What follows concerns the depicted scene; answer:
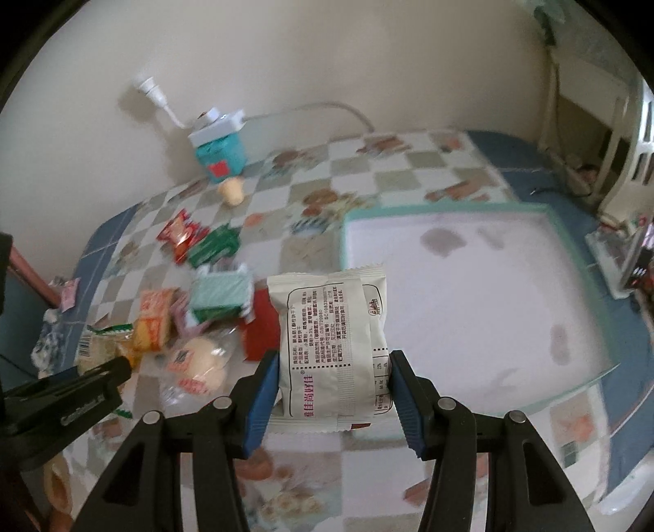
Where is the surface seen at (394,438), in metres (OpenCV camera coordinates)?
(0.052, 0.123, 0.175)

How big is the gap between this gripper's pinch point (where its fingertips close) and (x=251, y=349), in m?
0.116

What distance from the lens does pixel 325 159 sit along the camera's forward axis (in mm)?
413

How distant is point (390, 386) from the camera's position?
4.11 inches

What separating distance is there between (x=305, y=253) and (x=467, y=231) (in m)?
0.202

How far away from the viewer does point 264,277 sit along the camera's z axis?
289 mm

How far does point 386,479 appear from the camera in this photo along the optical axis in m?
0.156

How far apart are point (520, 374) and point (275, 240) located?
0.320 metres

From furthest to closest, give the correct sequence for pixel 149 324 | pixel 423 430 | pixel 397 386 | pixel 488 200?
1. pixel 488 200
2. pixel 149 324
3. pixel 397 386
4. pixel 423 430

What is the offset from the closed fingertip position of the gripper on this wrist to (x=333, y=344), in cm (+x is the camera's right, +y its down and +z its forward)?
(0.0, -1.1, -1.7)

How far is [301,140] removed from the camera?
461 millimetres

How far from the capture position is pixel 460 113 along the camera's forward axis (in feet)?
1.300

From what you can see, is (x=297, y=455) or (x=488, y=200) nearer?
(x=297, y=455)

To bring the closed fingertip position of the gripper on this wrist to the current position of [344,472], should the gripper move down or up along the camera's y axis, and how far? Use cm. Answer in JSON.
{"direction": "down", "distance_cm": 11.4}

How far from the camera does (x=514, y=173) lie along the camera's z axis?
12.68 inches

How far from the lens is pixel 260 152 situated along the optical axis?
1.564ft

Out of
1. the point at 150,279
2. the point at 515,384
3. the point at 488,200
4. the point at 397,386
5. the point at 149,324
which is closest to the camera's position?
the point at 397,386

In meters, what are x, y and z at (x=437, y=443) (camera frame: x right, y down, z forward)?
(0.032, 0.046, 0.060)

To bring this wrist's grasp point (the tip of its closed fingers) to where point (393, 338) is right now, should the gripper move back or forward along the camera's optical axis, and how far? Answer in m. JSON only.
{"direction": "forward", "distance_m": 0.091}

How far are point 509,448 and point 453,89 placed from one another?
1.916ft

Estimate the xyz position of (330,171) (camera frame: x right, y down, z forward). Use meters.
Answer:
(-0.002, -0.194, 0.386)

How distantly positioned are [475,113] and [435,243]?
40.8 cm

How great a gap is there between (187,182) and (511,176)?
0.679 meters

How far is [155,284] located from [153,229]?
177 millimetres

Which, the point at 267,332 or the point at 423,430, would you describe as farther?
the point at 267,332

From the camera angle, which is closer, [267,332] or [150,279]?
[267,332]

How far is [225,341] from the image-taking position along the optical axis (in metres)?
0.222
